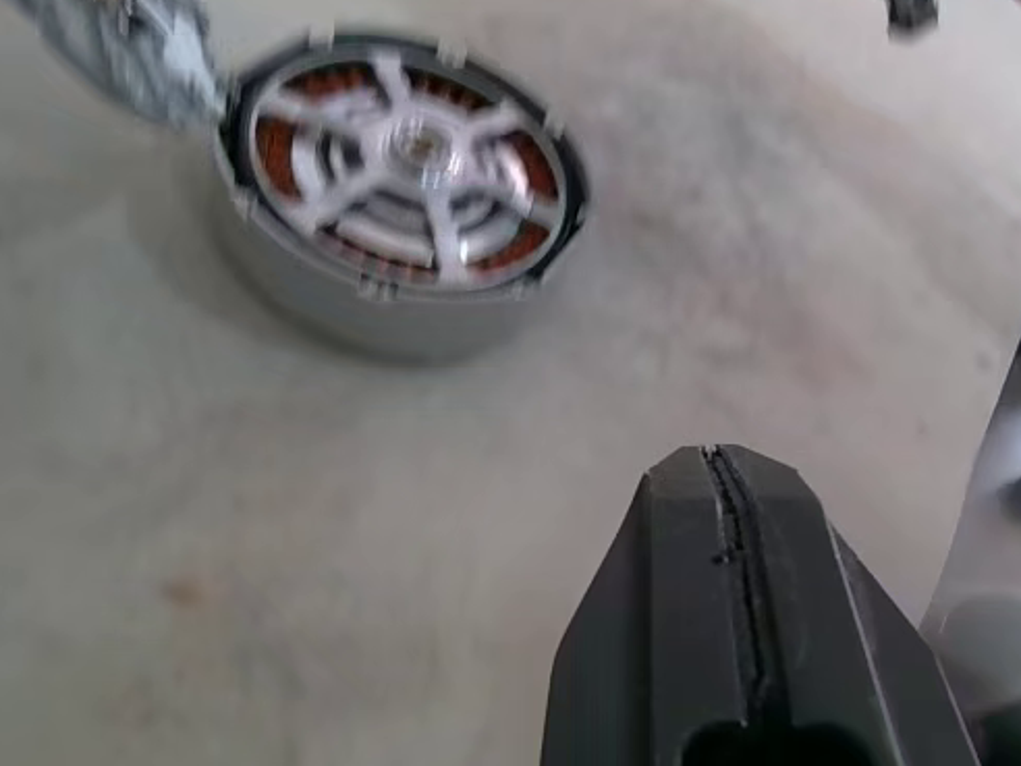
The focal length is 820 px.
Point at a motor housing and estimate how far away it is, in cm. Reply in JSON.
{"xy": [399, 181], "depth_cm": 20.7}
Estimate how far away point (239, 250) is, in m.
0.190
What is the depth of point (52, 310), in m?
0.172
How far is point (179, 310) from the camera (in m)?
0.185
